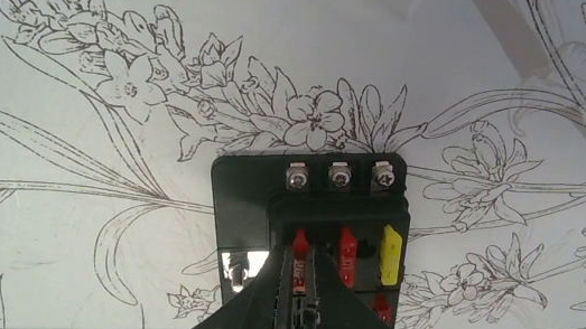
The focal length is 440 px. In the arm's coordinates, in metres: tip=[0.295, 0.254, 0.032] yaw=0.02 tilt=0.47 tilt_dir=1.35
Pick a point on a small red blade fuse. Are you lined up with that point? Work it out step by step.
Small red blade fuse: at (349, 243)
Spot straight below the gripper: (282, 224)
Gap right in the picture ≈ 0.021 m
Gap up in the picture ≈ 0.004 m
Picture right, in the arm's axes = (cos(yaw), sin(yaw)) = (cos(0.02), sin(0.02)) = (1.000, 0.020)
Picture up, in the arm's axes = (-sin(yaw), cos(yaw)) = (-0.020, 1.000)
Move = gap right · picture right + gap up · picture up = 0.021 · (1.000, 0.020) + 0.004 · (-0.020, 1.000) = (0.021, 0.004) m
Target = tip + move = (0.295, 0.254) + (0.021, 0.004) = (0.316, 0.258) m
Distance to move = √(0.021² + 0.004²) = 0.021 m
Lined up (within 0.02 m)? 0.021 ≥ 0.02, so no
